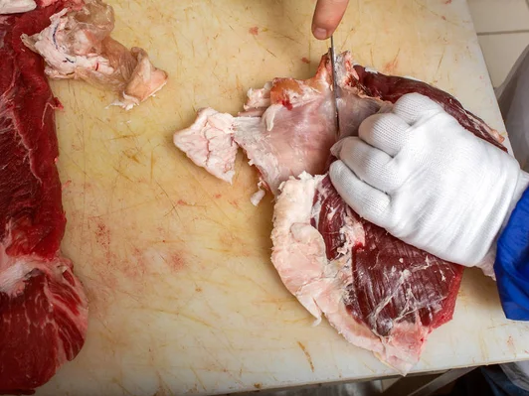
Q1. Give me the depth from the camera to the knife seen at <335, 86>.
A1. about 0.662 m

